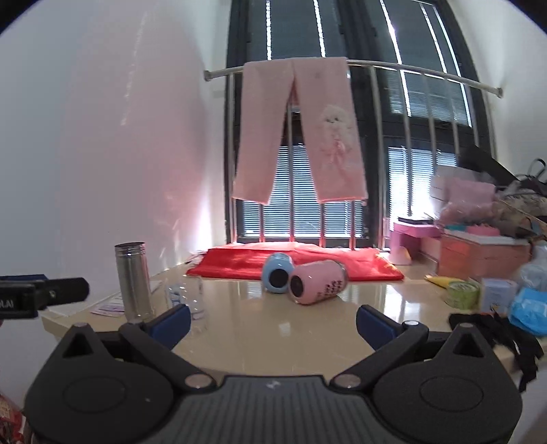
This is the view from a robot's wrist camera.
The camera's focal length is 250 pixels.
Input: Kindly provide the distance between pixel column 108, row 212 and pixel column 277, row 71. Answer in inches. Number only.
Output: 35.5
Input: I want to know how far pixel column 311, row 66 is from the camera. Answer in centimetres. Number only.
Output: 90.5
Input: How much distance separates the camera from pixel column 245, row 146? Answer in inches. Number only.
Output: 39.2
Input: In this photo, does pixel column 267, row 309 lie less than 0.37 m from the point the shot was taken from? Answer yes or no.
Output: No.
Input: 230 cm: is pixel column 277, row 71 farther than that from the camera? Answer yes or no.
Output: No.
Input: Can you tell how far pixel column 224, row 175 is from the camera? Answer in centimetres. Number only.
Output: 119.1
